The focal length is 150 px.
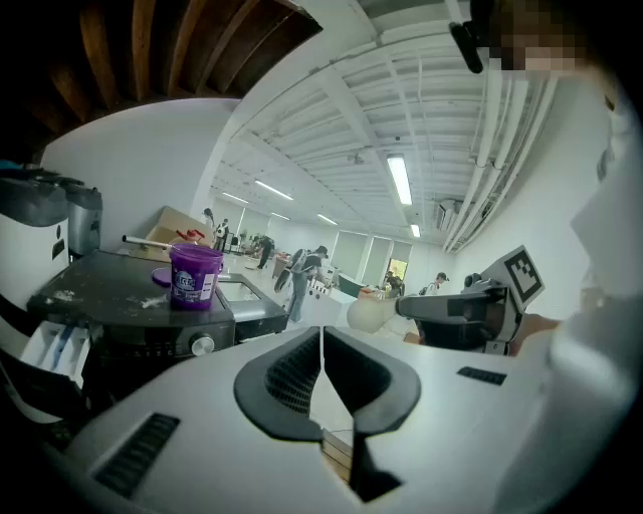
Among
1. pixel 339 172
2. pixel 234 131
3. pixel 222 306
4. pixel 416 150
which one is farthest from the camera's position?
pixel 339 172

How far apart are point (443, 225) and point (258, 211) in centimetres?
537.3

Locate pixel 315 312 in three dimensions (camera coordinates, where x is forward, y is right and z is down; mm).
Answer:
(2967, -101, 1197)

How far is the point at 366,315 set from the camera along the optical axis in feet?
0.590

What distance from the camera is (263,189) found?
403.1 centimetres

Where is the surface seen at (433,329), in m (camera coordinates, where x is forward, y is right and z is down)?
(0.154, 0.142, 0.096)

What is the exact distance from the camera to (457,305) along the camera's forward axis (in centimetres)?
12.7

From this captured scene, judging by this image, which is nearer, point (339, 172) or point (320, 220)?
point (339, 172)

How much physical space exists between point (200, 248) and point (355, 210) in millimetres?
4475

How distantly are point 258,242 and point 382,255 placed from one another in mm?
3947

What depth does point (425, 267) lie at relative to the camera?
4089 millimetres

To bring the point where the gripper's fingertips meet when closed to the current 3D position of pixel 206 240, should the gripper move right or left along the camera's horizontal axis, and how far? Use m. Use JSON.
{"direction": "left", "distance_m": 1.180}

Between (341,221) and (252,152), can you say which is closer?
(252,152)

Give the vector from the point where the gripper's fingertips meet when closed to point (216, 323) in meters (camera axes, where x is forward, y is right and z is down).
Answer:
(0.251, -0.305, 0.146)

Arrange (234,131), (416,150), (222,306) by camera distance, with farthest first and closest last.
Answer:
1. (234,131)
2. (416,150)
3. (222,306)

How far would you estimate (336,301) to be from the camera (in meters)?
2.798

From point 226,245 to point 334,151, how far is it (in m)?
4.543

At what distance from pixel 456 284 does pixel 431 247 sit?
1.352 meters

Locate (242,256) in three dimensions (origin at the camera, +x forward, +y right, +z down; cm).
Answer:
(494.7, -272.2, 8.9)

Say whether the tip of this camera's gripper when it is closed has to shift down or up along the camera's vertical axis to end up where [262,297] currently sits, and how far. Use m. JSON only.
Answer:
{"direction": "down", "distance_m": 0.346}

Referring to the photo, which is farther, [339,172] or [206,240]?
[339,172]

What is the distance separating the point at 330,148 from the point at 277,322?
2374 mm

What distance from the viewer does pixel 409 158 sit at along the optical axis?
5.352 ft

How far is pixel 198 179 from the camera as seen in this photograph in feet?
4.042

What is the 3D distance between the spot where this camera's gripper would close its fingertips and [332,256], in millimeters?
5043

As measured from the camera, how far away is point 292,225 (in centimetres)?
510.7

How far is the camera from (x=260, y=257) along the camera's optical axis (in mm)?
4689
